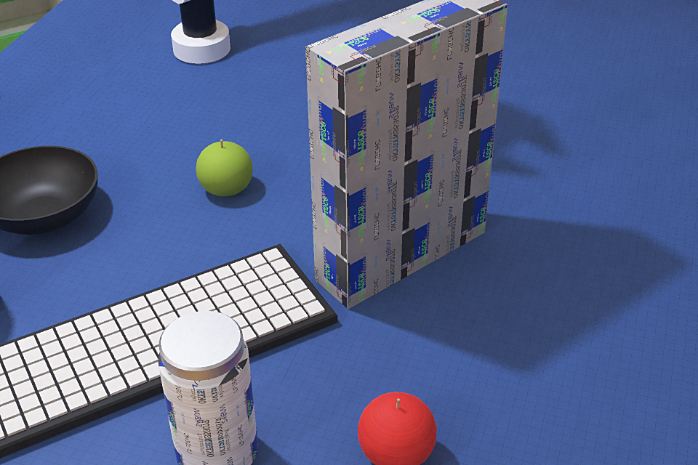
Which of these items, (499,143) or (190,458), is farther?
(499,143)

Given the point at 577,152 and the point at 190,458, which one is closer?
the point at 190,458

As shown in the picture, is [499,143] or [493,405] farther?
[499,143]

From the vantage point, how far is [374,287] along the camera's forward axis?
40.78 inches

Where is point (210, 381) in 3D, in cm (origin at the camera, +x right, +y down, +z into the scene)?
(-10.9, 11.7, 78.0)

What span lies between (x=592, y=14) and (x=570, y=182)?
44.5 centimetres

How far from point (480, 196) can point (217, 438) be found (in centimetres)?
41.7

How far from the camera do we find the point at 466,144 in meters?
1.013

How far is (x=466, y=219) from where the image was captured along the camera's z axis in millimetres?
1082

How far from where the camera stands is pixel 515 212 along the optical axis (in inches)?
45.22

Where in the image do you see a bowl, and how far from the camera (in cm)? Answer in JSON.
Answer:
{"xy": [44, 188], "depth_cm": 118.2}

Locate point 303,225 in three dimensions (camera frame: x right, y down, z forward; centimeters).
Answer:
(-5.2, -0.8, 113.3)

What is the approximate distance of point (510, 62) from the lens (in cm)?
141.4

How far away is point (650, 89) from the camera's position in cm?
135.6

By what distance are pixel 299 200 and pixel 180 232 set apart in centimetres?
14.4

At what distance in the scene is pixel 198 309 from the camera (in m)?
1.004

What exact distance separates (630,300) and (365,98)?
369 millimetres

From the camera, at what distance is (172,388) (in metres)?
0.788

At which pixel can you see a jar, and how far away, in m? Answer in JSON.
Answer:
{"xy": [208, 390], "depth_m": 0.780}
